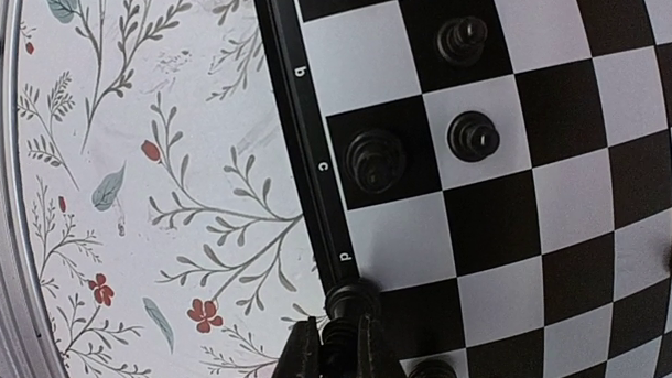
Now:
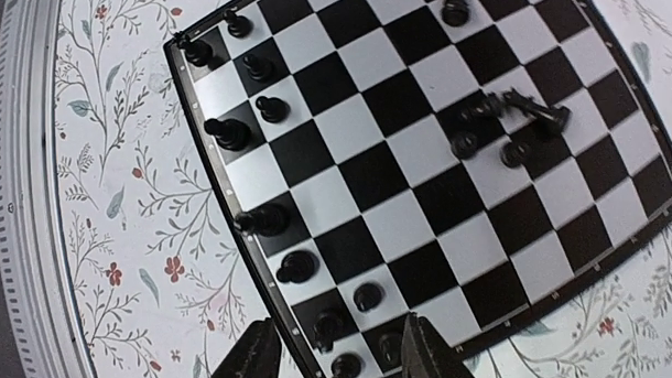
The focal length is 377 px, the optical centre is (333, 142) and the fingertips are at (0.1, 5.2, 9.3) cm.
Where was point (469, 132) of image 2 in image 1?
out of view
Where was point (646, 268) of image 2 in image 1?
out of view
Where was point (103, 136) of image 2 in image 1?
[94, 66]
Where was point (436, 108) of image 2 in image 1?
out of view
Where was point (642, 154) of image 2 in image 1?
out of view
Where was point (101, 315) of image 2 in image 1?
[81, 330]
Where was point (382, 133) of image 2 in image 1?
[614, 221]
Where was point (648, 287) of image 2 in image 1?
out of view
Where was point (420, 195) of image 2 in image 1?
[616, 312]
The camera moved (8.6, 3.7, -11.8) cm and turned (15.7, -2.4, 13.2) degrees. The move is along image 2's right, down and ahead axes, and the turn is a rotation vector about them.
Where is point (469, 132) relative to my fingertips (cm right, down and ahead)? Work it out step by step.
Match in image 1: out of view, so can't triangulate
Estimated depth ≈ 20.5 cm
Right of the camera ≈ 7.8 cm
Down from the camera ≈ -0.6 cm
From the fingertips = (right, down, depth) - fingertips = (7.8, -0.6, 20.5) - (0.1, 5.2, 9.3) = (7.7, -5.8, 11.2) cm
If I closed now, would that point be between the fingertips? no
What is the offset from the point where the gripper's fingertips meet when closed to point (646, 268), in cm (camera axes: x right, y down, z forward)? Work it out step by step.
Match in image 1: out of view, so can't triangulate
Estimated depth ≈ 18.4 cm
Right of the camera ≈ 21.2 cm
Down from the camera ≈ 8.5 cm
From the fingertips = (right, down, depth) - fingertips = (21.2, 8.5, 18.4) - (0.1, 5.2, 9.3) = (21.1, 3.3, 9.1) cm
If I closed now, would that point be between the fingertips? no
